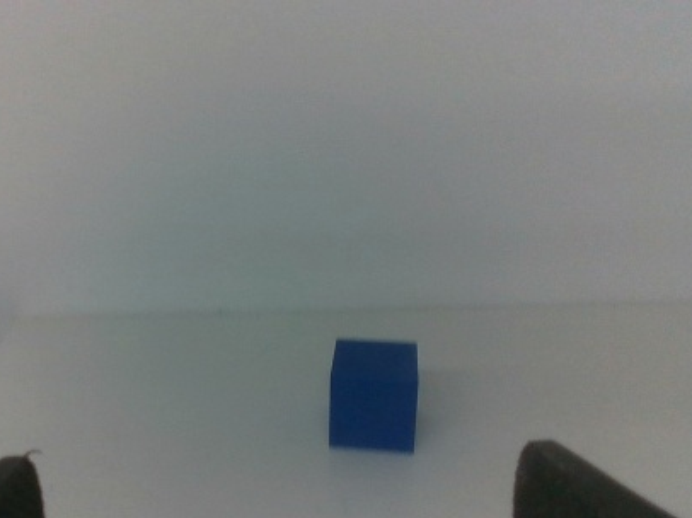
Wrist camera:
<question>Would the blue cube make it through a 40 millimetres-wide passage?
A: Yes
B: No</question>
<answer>B</answer>
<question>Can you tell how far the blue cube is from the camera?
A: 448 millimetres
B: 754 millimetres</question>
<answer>A</answer>
